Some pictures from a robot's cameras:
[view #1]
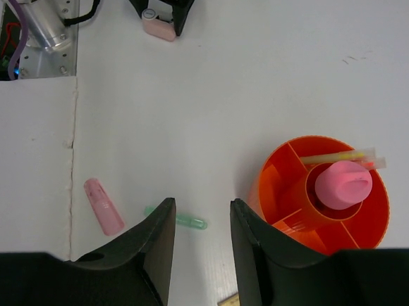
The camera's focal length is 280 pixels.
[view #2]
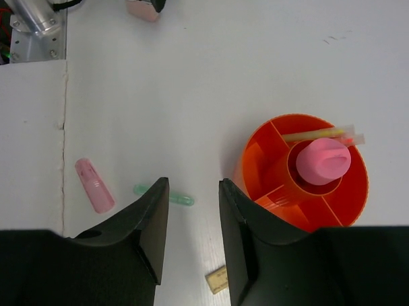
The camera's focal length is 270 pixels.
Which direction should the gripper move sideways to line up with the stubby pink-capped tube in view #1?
left
